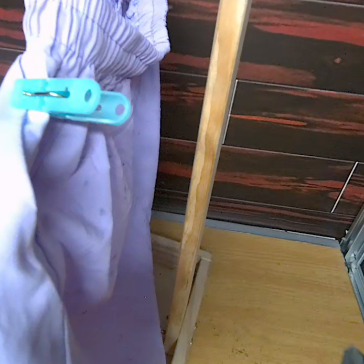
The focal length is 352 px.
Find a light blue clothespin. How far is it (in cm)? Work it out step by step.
Pixel: (70, 103)
Endpoints: (12, 93), (131, 105)
Apparent span = sqrt((131 - 12)**2 + (105 - 93)**2) = 120 px
True span ~ 5.2 cm
Distance = focal length * true span / apparent span = 352 * 5.2 / 120 = 15.3 cm
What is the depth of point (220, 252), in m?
0.620
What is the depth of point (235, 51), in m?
0.229
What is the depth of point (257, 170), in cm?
60.4
